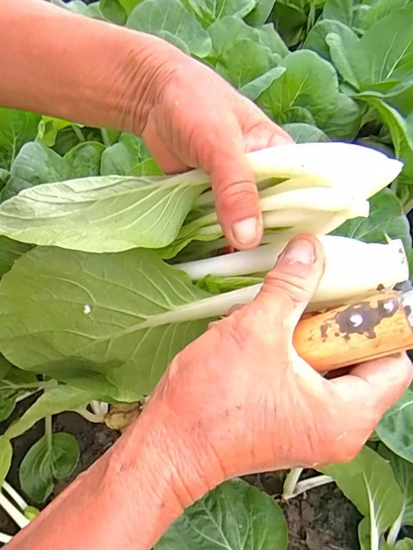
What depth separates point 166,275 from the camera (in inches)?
9.55

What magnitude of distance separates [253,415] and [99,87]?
20.1 cm

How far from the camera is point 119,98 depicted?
0.23m

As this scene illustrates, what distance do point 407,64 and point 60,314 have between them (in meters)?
0.76

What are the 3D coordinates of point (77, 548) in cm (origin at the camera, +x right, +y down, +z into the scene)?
(-4.5, 9.7, 13.4)

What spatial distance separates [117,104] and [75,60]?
3.2cm

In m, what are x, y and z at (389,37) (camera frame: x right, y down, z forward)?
(0.330, -0.429, 0.741)

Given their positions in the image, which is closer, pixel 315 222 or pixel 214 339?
pixel 214 339

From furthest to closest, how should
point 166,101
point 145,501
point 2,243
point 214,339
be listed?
point 2,243
point 166,101
point 214,339
point 145,501

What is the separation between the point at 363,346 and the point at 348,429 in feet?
0.12

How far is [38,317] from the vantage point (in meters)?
0.27

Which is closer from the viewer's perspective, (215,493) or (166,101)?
(166,101)

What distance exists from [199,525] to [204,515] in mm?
10

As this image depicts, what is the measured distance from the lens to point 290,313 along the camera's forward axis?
0.570 feet

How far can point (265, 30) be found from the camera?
796 millimetres

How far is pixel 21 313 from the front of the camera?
0.27m

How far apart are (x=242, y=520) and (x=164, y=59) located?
409 millimetres

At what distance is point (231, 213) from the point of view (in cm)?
20.0

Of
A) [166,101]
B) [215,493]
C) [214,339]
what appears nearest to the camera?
[214,339]

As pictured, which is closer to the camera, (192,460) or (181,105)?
(192,460)

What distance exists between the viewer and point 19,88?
0.780 ft

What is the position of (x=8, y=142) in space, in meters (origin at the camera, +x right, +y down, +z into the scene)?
(-0.214, -0.143, 0.420)

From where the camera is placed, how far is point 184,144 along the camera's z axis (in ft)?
0.68
